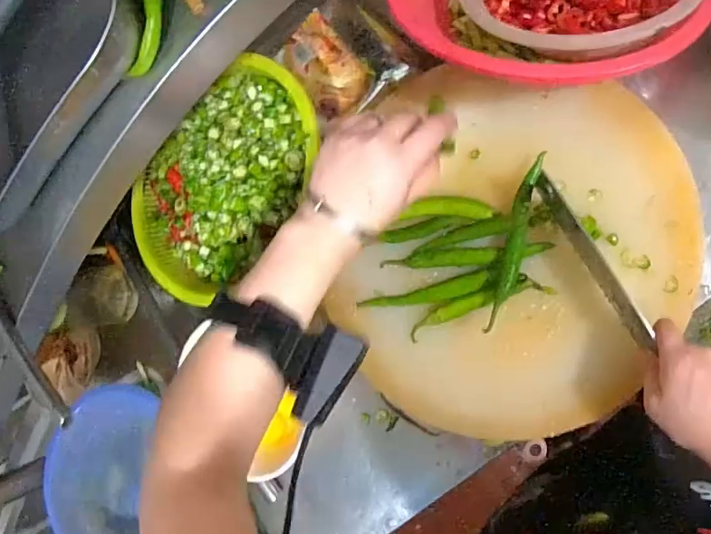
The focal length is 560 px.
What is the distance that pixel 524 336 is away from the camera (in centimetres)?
48.7

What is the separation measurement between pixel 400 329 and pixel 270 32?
1.261ft

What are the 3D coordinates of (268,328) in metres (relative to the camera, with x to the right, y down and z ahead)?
(-0.058, 0.038, 0.362)

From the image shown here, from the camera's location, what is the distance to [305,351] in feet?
1.225

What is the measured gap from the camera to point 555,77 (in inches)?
14.85

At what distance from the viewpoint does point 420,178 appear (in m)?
0.400

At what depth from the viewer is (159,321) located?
0.687 m

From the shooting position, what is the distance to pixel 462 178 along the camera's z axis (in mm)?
504

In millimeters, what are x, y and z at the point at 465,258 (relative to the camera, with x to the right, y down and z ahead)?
(99, -8, 499)

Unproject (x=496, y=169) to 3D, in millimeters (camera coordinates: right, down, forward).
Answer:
(125, -90, 493)

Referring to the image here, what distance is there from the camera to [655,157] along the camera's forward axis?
43.3 centimetres

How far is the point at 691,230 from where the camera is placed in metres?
0.422

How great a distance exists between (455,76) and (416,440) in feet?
1.198

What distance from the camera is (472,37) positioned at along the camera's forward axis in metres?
0.468
